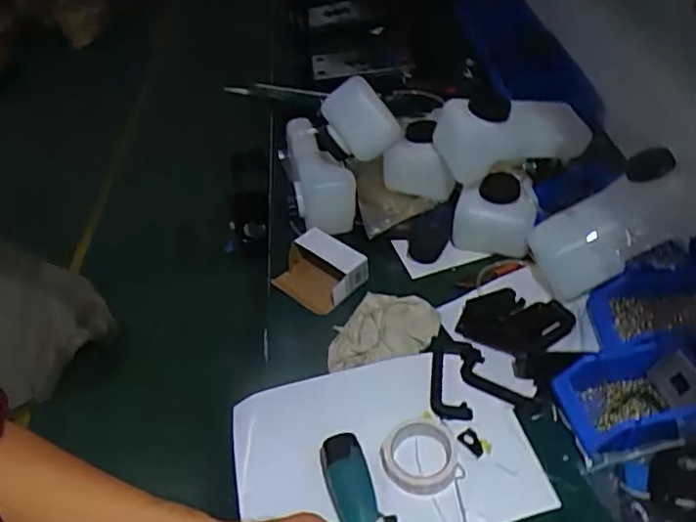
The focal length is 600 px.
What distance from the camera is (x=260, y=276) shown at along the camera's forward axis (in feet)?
6.654

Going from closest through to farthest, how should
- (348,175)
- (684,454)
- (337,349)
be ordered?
(684,454)
(337,349)
(348,175)

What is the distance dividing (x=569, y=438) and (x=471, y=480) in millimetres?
142

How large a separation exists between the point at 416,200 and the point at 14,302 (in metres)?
1.373

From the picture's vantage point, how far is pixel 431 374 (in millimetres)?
894

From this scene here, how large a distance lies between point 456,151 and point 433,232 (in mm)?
147

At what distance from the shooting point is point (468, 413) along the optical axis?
0.836m

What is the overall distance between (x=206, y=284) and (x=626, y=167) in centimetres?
163.2

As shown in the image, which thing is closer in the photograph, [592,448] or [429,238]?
[592,448]

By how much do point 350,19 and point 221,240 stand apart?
884mm

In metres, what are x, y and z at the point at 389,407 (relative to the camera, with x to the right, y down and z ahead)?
(0.061, 0.215, 0.877)

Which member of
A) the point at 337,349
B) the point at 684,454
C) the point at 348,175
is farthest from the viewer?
the point at 348,175

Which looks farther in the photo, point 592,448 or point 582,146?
point 582,146

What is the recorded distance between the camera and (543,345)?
90.2cm

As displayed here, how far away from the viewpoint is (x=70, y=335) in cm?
180.4

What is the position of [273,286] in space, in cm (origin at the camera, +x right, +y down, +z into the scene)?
(-13.1, 4.6, 104.8)

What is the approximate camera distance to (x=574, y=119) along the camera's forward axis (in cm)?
101.2

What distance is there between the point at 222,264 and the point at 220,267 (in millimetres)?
21

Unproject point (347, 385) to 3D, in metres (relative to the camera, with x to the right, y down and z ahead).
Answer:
(-0.001, 0.184, 0.879)

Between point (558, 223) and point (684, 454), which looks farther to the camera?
point (558, 223)

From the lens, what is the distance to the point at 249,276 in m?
2.062

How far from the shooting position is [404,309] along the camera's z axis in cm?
94.5

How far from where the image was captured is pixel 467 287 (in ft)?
3.231
